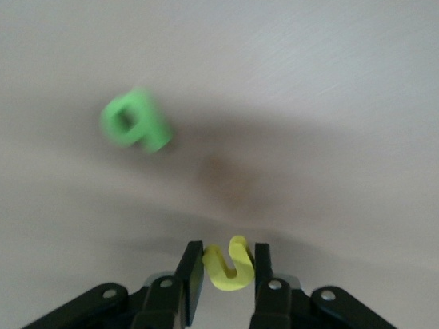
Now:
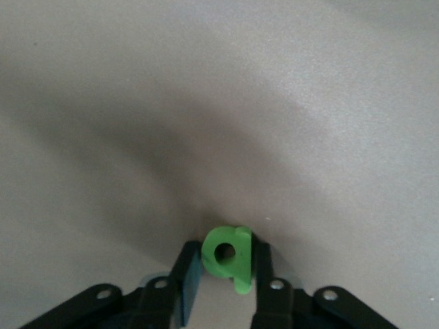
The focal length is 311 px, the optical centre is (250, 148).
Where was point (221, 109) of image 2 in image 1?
[50, 10]
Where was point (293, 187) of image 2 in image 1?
[142, 49]
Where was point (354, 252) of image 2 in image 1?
[225, 83]
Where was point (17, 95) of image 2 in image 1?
out of view
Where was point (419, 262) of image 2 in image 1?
[289, 66]
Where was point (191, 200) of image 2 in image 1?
[68, 100]
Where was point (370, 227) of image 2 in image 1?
[227, 54]
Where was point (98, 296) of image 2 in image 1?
on the gripper
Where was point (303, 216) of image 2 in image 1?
[164, 71]
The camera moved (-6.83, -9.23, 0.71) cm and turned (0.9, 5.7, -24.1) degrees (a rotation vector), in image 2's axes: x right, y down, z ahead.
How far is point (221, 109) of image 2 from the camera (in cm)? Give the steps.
In image 1: (50, 10)
Lens distortion: small
With the camera's turn undone = (50, 10) rotated by (-0.9, -5.7, 24.1) degrees = (85, -72)
Disparity in y = -72 - 109 = -181 px
Pixels from centre = -72 - 148 = -220 px
Depth = (focal length × move down - pixels from centre × move ahead) / disparity = (311 × (-9.23) - (-220) × 0.71) / (-181) = (-2870.53 - (-156.2)) / (-181) = -2714.33 / (-181) = 15.0 cm
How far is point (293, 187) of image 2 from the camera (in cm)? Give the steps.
In image 1: (142, 49)
Lens distortion: small
With the camera's turn undone = (142, 49) rotated by (-0.9, -5.7, 24.1) degrees = (159, 8)
Disparity in y = 8 - 187 = -179 px
Pixels from centre = 8 - 148 = -140 px
Depth = (focal length × move down - pixels from centre × move ahead) / disparity = (311 × (-9.23) - (-140) × 0.71) / (-179) = (-2870.53 - (-99.4)) / (-179) = -2771.13 / (-179) = 15.5 cm
